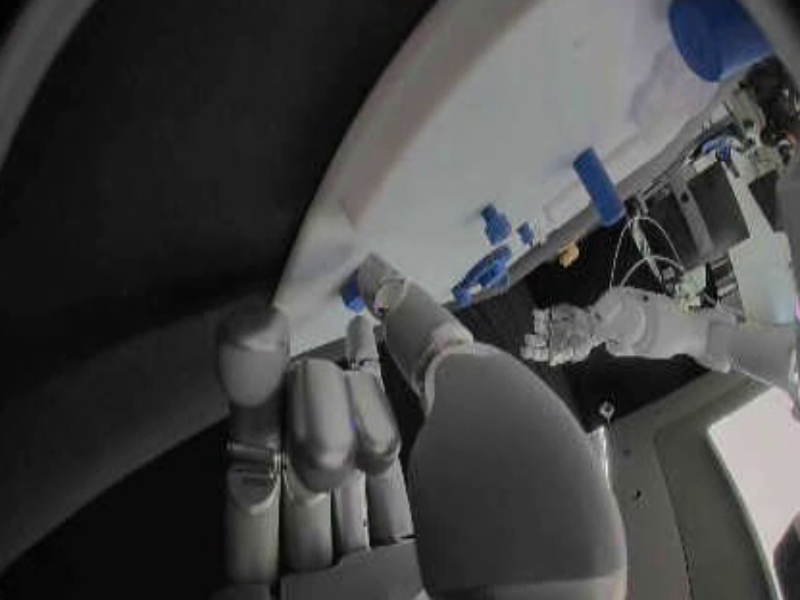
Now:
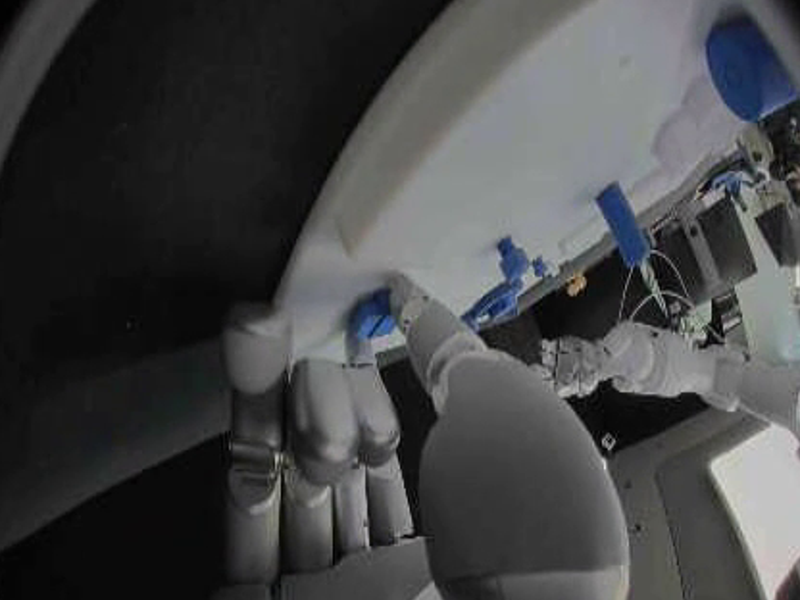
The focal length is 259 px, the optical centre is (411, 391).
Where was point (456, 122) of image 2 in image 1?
[442, 107]
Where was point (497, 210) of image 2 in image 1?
[481, 180]
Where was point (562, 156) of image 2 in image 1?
[537, 127]
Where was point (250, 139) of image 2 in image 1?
[265, 131]
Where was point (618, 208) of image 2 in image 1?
[595, 172]
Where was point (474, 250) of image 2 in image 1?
[462, 219]
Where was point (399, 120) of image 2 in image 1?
[393, 108]
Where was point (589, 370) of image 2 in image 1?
[582, 336]
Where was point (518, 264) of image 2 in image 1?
[501, 230]
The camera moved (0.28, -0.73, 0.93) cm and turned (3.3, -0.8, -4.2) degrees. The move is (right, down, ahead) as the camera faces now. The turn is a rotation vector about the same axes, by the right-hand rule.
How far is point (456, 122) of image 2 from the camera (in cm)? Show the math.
Same point in image 1: (442, 107)
Lens distortion: too large to triangulate
Estimated depth ≈ 3.9 cm
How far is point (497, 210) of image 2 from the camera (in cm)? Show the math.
Same point in image 1: (481, 180)
Lens distortion: too large to triangulate
Estimated depth ≈ 7.9 cm
